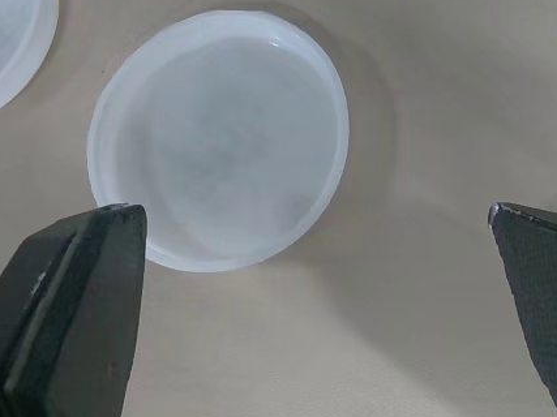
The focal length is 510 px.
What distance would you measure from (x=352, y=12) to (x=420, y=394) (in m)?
0.09

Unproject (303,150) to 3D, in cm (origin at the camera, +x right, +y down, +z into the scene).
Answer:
(0.6, -1.4, 12.3)

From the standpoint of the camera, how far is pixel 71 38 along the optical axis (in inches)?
5.97

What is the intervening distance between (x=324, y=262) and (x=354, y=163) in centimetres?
2.4

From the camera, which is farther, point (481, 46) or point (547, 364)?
point (481, 46)

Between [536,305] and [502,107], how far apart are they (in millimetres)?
48

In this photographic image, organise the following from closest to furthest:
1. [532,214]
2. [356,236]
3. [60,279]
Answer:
[60,279], [532,214], [356,236]

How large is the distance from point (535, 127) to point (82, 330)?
10.0 cm

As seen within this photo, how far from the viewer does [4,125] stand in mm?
150

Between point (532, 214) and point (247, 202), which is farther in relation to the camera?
point (247, 202)

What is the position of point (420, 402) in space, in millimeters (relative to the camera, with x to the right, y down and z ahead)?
(29, 40, 108)

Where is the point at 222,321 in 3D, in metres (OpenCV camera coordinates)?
(-0.013, 0.026, 0.121)

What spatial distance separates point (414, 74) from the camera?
123 mm

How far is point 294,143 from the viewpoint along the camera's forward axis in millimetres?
122

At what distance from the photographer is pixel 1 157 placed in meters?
0.15

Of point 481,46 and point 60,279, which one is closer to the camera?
point 60,279

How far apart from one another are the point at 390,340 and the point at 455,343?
0.044ft

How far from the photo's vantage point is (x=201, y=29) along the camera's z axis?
0.14 m

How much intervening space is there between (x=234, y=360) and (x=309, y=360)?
0.057 ft

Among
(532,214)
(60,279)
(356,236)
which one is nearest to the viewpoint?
(60,279)

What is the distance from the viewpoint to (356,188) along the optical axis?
0.395 ft

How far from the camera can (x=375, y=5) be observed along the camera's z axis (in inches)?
5.11

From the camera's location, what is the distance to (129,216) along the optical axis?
0.298 ft
